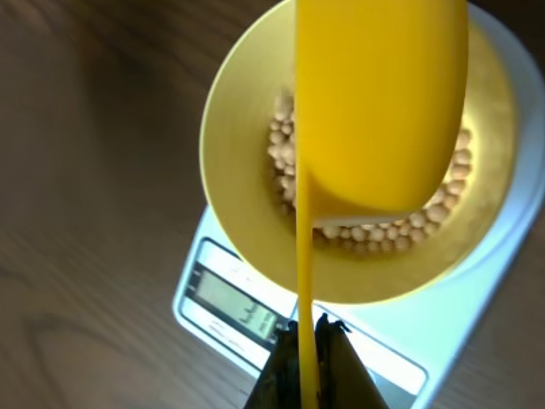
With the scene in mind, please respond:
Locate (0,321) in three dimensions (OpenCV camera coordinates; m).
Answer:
(-0.219, 0.095, 0.366)

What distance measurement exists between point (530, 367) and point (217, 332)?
0.167 metres

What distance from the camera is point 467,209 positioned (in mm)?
164

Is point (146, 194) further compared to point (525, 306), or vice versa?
point (146, 194)

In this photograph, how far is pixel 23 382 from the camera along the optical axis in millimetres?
354

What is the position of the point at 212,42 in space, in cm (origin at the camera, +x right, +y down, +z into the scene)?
(-3.7, -10.2, 28.0)

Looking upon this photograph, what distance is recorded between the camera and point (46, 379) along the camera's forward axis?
0.343m

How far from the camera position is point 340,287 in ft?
0.554

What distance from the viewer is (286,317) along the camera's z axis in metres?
0.237

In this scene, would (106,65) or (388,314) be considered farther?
(106,65)

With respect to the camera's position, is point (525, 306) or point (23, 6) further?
point (23, 6)

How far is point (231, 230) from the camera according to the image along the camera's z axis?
179mm

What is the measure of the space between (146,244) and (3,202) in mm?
148

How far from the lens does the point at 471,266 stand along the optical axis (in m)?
0.186

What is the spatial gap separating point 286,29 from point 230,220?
7.9cm

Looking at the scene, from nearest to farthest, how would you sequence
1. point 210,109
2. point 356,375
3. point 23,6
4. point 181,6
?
point 356,375
point 210,109
point 181,6
point 23,6

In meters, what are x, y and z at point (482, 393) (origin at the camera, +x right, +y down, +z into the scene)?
(0.105, 0.095, 0.212)

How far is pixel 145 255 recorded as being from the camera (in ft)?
0.992

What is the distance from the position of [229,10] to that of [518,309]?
0.776 feet

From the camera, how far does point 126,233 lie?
0.309 meters

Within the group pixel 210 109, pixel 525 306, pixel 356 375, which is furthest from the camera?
pixel 525 306

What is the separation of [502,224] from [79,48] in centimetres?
30.7

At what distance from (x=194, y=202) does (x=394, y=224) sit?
5.61 inches
